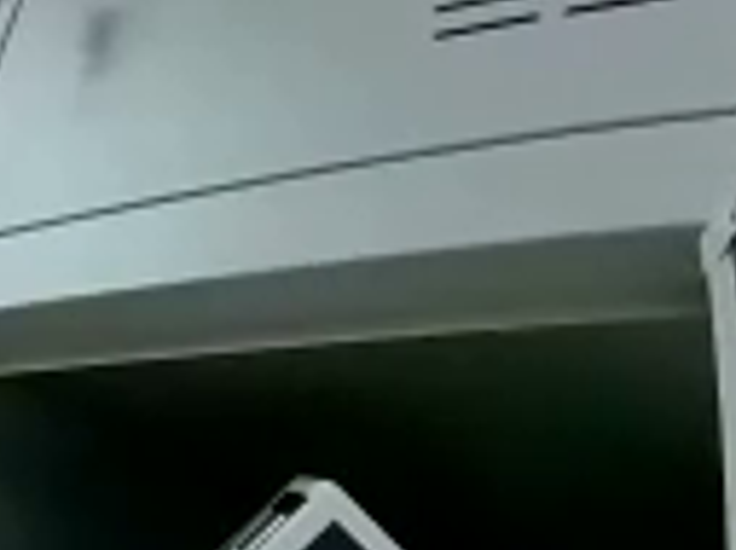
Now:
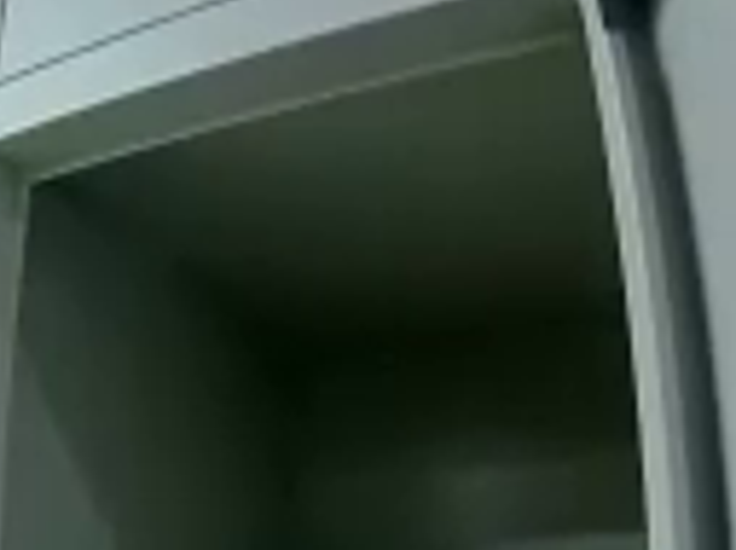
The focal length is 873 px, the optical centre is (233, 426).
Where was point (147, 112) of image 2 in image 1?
[107, 321]
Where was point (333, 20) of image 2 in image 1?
[360, 242]
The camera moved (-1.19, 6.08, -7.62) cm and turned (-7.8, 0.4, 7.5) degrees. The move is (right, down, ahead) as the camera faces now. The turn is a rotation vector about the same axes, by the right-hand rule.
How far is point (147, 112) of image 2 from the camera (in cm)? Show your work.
In image 1: (107, 321)
Lens distortion: too large to triangulate
Depth ~ 32.6 cm
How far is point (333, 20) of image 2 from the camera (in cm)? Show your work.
In image 1: (360, 242)
Lens distortion: too large to triangulate
Depth ~ 28.4 cm
